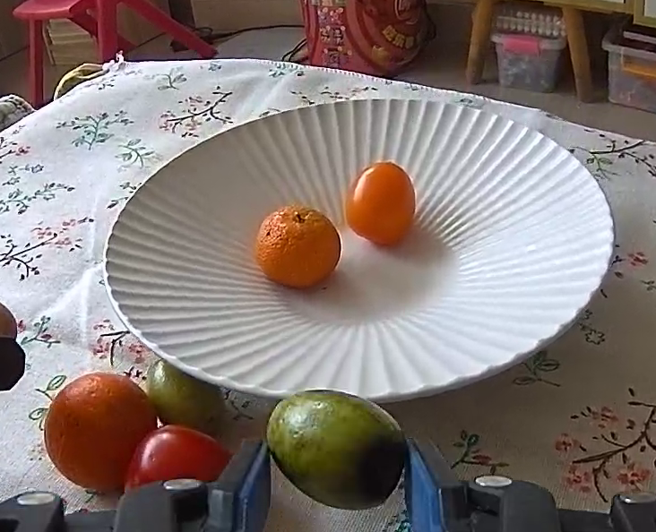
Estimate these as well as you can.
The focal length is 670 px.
[request] distance camera the spot at pixel (251, 516)
A rough figure will do.
[reply] Its depth is about 104 millimeters.
[request] distance camera the spot at pixel (300, 41)
A rough figure will do.
[reply] Its depth is about 1520 millimeters.
[request] distance camera the spot at pixel (367, 8)
A rough figure will do.
[reply] Its depth is about 1238 millimeters.
[request] distance camera the spot at pixel (104, 407)
A rough figure will do.
[reply] Its depth is about 211 millimeters.
[request] distance camera the spot at pixel (112, 197)
A rough figure will do.
[reply] Its depth is about 382 millimeters.
[request] distance camera the spot at pixel (21, 195)
A rough figure will do.
[reply] Its depth is about 403 millimeters.
